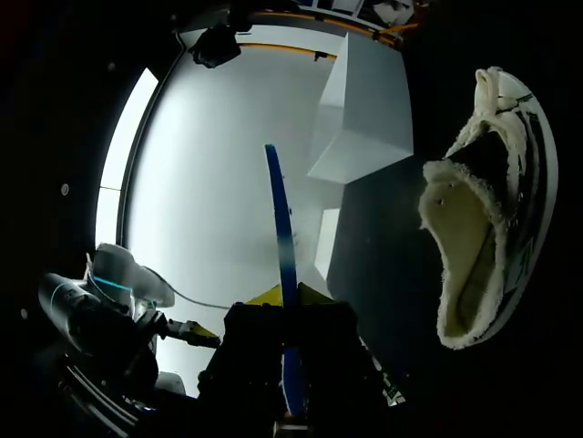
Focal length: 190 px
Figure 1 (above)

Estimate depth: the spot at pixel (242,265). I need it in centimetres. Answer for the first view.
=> 149
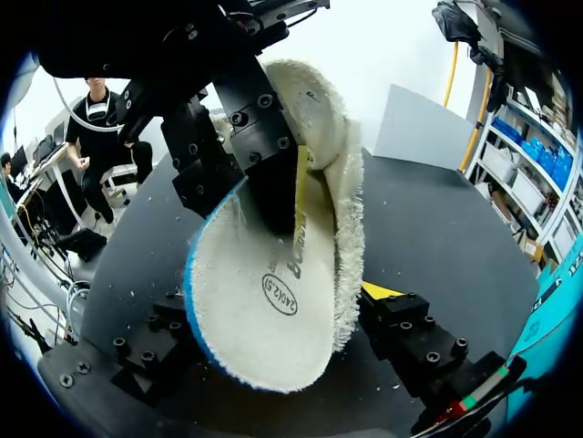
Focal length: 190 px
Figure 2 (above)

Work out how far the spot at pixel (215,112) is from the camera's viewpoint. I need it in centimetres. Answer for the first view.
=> 143
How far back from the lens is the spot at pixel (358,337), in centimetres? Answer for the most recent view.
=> 10
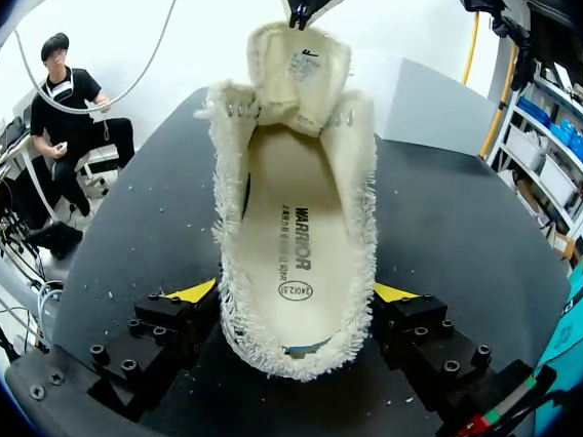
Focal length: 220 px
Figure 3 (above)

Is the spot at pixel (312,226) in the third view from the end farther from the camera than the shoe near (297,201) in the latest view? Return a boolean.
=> True
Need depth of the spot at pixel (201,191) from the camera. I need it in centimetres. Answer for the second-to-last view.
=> 7
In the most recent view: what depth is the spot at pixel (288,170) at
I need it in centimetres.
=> 14
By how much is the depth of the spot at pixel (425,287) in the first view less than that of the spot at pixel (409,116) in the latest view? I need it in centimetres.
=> 8
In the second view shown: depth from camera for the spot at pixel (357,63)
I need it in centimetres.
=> 106
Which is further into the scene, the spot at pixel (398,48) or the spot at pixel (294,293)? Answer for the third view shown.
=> spot at pixel (398,48)
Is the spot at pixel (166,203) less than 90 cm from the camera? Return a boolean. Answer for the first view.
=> False
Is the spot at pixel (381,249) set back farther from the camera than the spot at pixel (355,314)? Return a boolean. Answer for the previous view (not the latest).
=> True
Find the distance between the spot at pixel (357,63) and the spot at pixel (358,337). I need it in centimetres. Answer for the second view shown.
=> 164
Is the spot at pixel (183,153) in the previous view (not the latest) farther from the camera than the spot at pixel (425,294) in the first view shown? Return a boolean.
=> False
